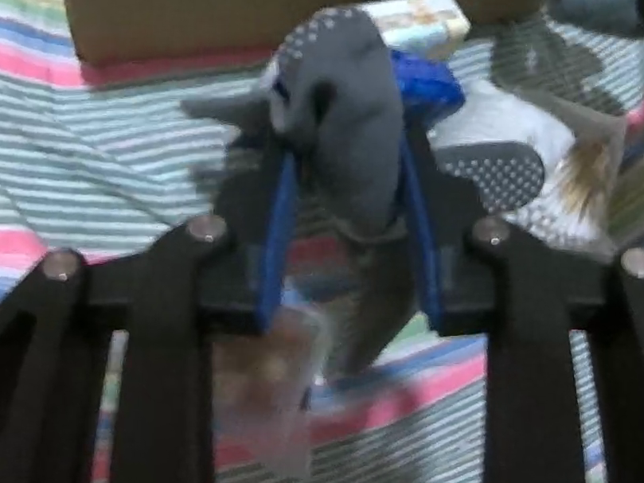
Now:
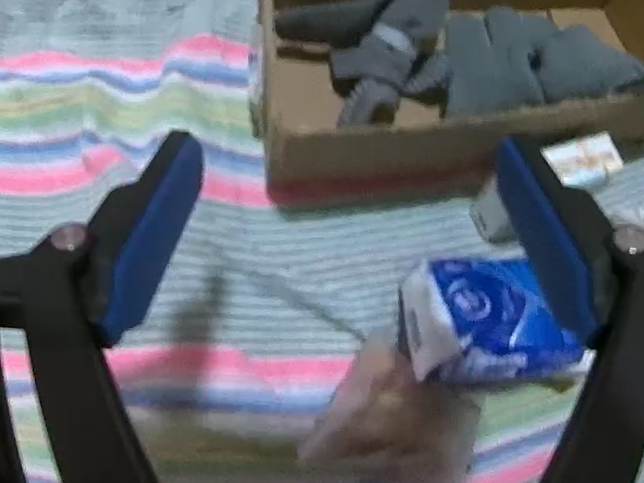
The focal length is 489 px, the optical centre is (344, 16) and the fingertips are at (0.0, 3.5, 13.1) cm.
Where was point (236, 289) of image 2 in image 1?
[34, 169]
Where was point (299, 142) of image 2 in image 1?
out of view
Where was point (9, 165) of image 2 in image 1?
out of view
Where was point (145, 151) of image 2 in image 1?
out of view
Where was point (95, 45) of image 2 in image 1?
out of view
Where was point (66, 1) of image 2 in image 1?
out of view
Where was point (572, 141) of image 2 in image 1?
out of view
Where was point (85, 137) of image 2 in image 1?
out of view
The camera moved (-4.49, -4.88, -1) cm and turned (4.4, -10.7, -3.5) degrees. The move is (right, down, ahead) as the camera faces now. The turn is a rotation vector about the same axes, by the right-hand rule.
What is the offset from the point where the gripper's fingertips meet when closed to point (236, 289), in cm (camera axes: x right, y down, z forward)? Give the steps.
In image 1: (34, 169)
Lens distortion: too large to triangulate
Depth by eye ≈ 17.5 cm
Right of the camera ≈ -4.5 cm
Down from the camera ≈ 11.2 cm
From the fingertips = (right, down, depth) − fingertips = (-4.5, 11.2, 17.5) − (0.0, 3.5, 13.1) = (-4.5, 7.7, 4.4) cm
Is that point where the fingertips would close? no
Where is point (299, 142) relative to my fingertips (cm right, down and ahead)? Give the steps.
In image 1: out of view, so can't triangulate
Depth by eye ≈ 17.6 cm
Right of the camera = (x − centre x) × depth ÷ focal length = (299 − 344) × 17.6 ÷ 489 = -1.6 cm
Down from the camera = (y − centre y) × depth ÷ focal length = (142 − 16) × 17.6 ÷ 489 = 4.5 cm
From the fingertips = (right, down, depth) − fingertips = (-1.6, 4.5, 17.6) − (0.0, 3.5, 13.1) = (-1.6, 1.0, 4.5) cm
Is that point where the fingertips would close? no
